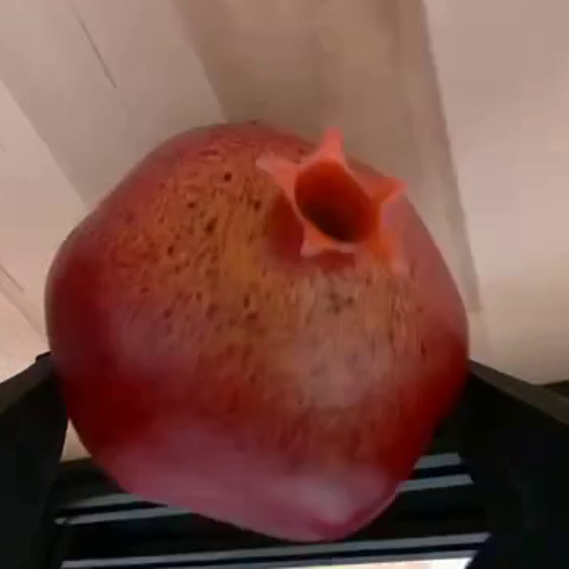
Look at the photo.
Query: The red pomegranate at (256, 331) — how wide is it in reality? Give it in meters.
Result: roughly 0.064 meters
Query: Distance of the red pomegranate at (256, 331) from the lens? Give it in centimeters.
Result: 7.2 centimeters from the camera.
